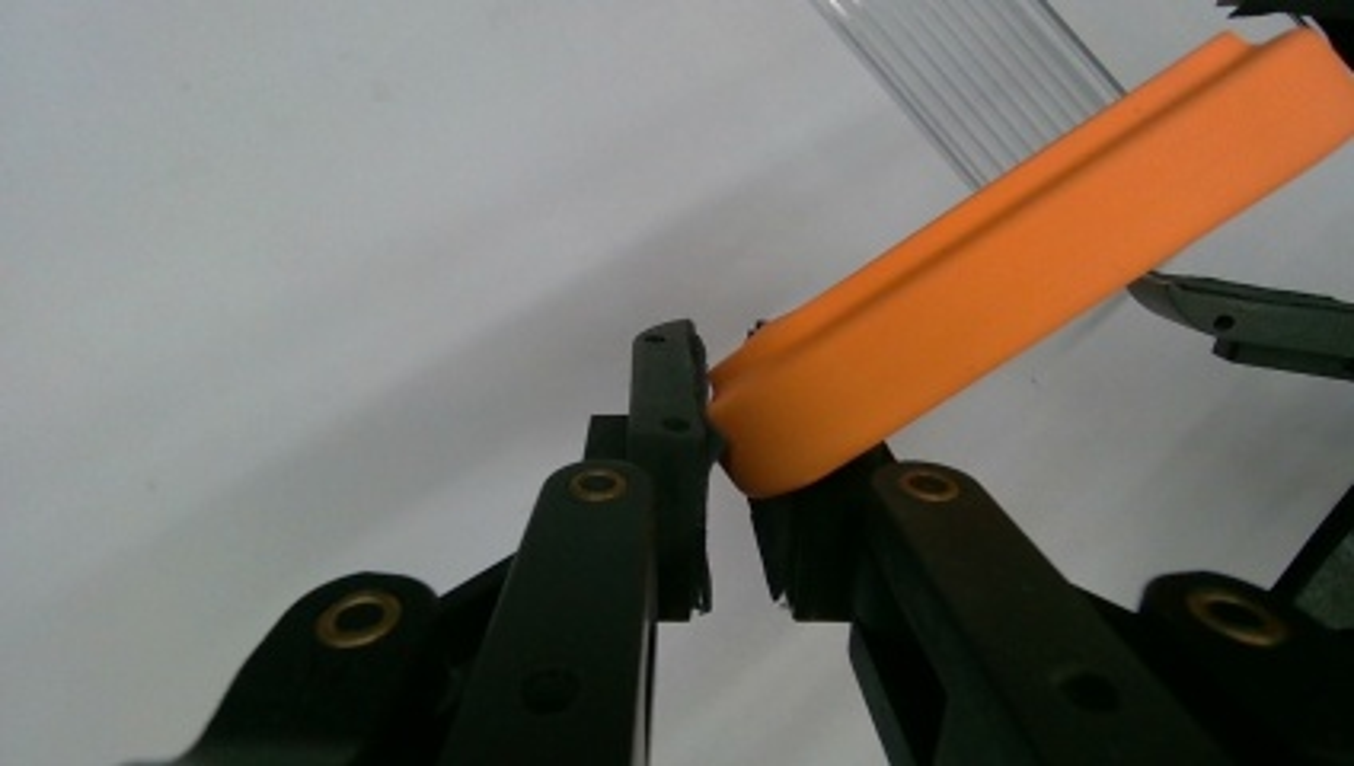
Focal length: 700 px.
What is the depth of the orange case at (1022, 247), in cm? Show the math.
True size ≈ 2.0 cm
Endpoints: (985, 189), (1069, 321)
Size in pixels = √((1069 - 985)² + (321 - 189)²) = 156 px
Depth = focal length · true size / size in pixels = 700 · 2.0 / 156 = 9.0 cm
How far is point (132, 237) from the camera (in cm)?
22.3
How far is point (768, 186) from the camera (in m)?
0.276
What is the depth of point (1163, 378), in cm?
29.0
